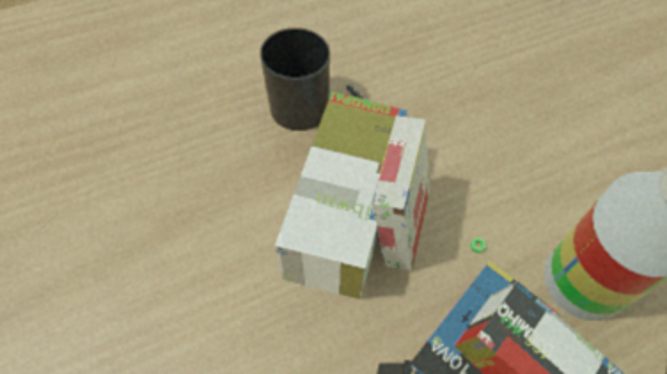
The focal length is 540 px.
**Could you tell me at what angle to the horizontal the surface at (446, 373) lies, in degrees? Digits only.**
0

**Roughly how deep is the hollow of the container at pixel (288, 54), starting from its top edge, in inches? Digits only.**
2.4

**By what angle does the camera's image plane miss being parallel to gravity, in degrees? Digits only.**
60

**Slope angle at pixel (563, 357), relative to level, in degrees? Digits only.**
10

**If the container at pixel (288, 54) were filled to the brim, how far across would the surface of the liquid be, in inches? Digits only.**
1.9

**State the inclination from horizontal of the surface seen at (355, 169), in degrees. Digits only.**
0

